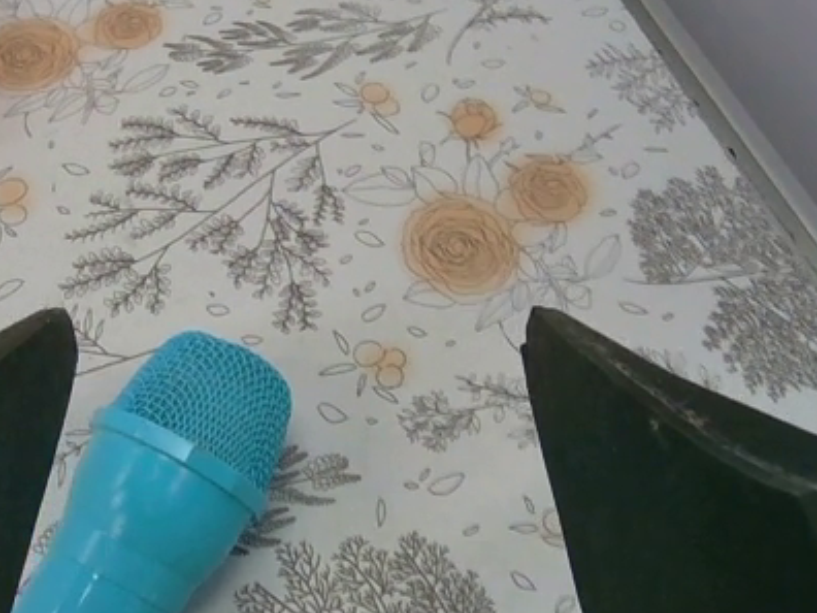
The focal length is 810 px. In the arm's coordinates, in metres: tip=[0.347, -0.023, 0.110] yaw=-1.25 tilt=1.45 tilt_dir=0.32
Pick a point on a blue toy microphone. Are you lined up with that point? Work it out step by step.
Blue toy microphone: at (182, 457)
Where the gripper would land if it went straight down: (293, 484)
Offset right in the image ≈ -0.026 m
Offset up in the image ≈ -0.007 m (as if seen from straight overhead; perspective puts the point's pixel above the landing spot)
Image right, in the arm's axes = (cos(yaw), sin(yaw)) = (cos(-1.25), sin(-1.25)) = (0.315, -0.949)
Image up, in the arm's axes = (-sin(yaw), cos(yaw)) = (0.949, 0.315)
Move = offset right · image right + offset up · image up = -0.026 · (0.315, -0.949) + (-0.007) · (0.949, 0.315) = (-0.015, 0.022) m
Target = tip + move = (0.347, -0.023) + (-0.015, 0.022) = (0.332, -0.001) m
Length of the move = √((-0.015)² + 0.022²) = 0.027 m
Lined up (within 0.02 m)? 0.027 ≥ 0.02, so no
